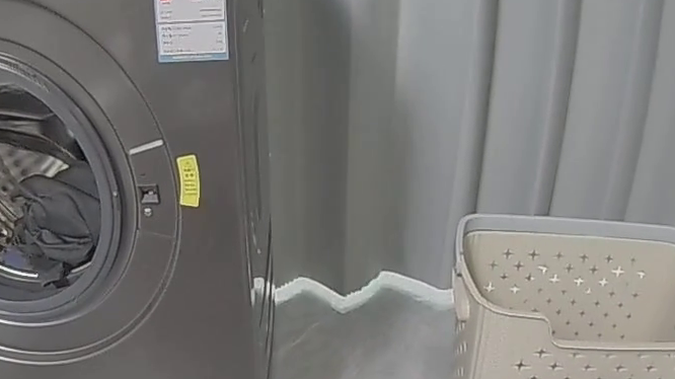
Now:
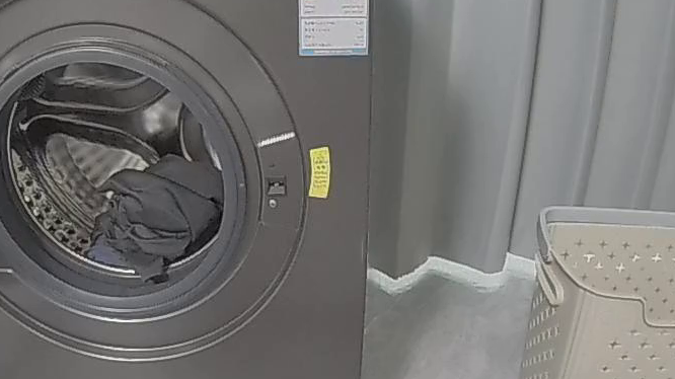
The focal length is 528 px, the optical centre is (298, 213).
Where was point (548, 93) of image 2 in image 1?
[499, 95]
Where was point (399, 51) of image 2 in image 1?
[337, 57]
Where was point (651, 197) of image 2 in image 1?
[614, 203]
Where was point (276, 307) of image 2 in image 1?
[162, 315]
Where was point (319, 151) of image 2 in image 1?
[186, 159]
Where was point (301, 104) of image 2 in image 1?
[165, 112]
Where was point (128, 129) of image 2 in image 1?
[49, 134]
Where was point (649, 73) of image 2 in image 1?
[608, 73]
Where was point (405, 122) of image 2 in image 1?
[346, 125]
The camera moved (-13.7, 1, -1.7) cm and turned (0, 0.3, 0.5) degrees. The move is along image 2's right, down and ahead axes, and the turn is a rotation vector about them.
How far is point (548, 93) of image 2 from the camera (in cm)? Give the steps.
In image 1: (499, 95)
Lens distortion: too large to triangulate
Estimated depth: about 111.2 cm
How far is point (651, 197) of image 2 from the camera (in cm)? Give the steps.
In image 1: (614, 203)
Lens distortion: too large to triangulate
Estimated depth: about 123.5 cm
